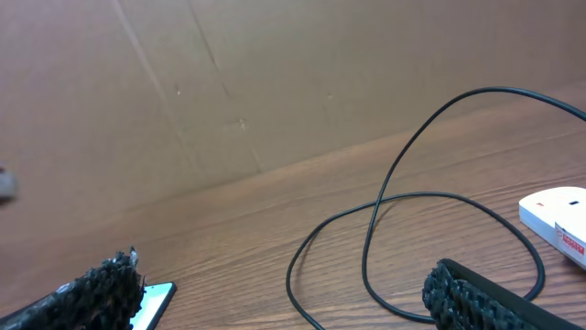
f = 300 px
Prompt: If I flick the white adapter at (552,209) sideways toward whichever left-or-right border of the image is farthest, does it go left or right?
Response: left

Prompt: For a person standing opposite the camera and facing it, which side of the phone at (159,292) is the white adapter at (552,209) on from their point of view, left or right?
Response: left

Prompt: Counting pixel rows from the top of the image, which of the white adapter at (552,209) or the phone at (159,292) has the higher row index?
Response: the phone

